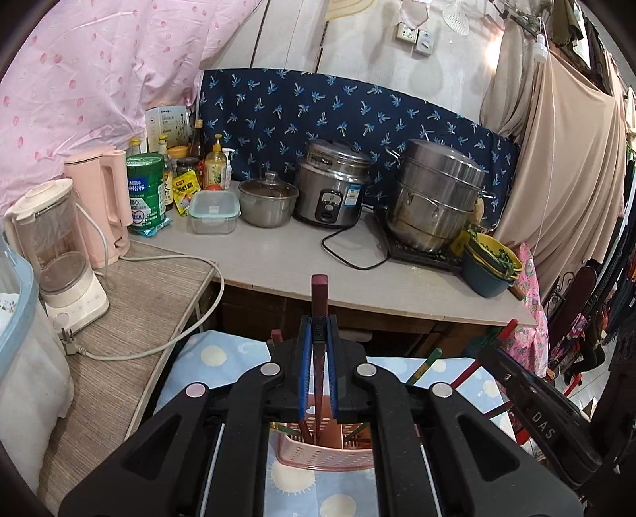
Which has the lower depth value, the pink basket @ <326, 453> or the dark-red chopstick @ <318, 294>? The dark-red chopstick
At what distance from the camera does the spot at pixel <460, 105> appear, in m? Roughly 0.840m
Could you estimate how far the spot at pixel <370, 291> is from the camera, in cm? Roughly 57.8cm
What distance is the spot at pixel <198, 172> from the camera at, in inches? Roughly 28.4in
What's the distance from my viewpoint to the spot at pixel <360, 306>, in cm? Roughly 53.2cm
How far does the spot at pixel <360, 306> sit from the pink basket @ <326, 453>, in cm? Roughly 36.2cm
